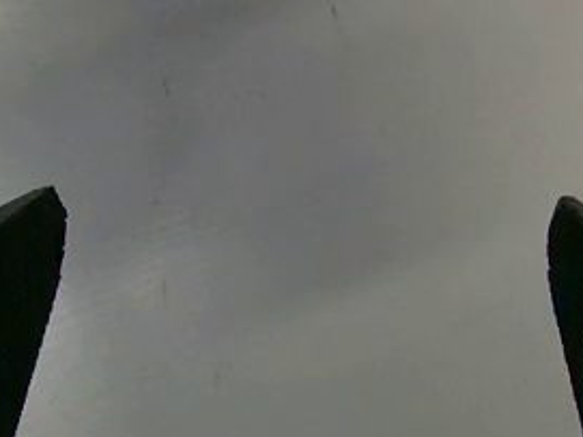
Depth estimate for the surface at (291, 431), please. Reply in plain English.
Depth: 0.328m.
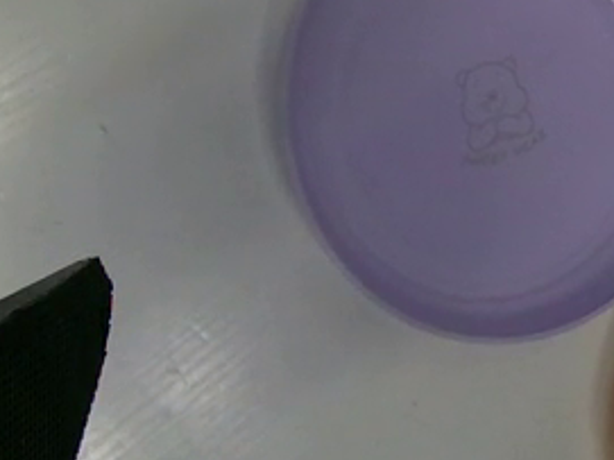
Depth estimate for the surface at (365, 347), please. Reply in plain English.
Depth: 0.376m.
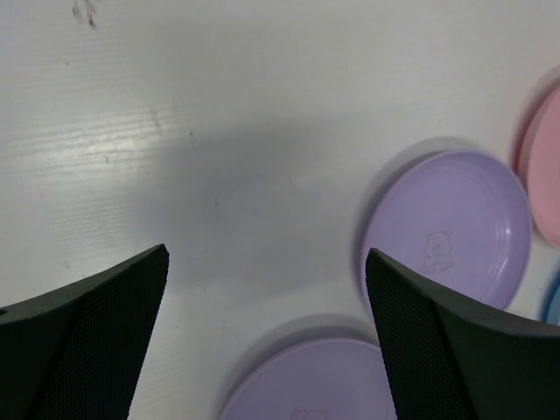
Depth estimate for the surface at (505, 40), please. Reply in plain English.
Depth: 0.326m.
